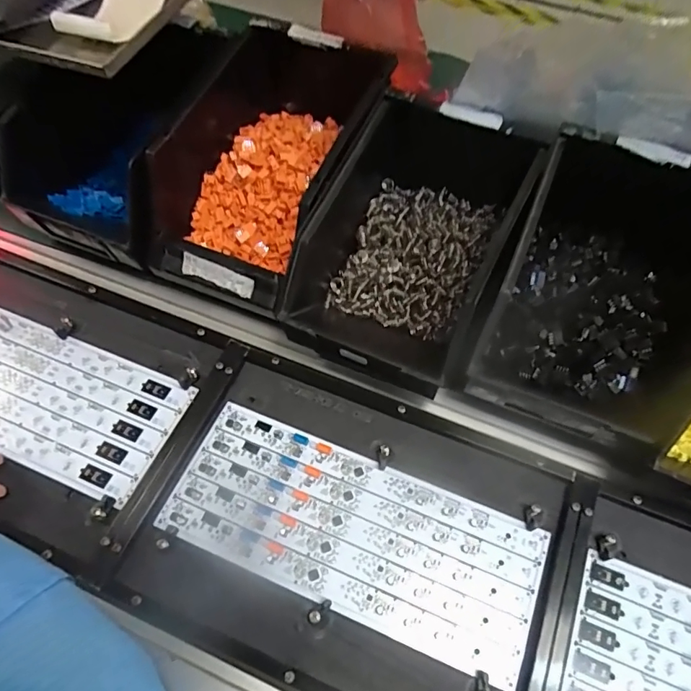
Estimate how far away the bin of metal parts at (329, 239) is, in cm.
41.2
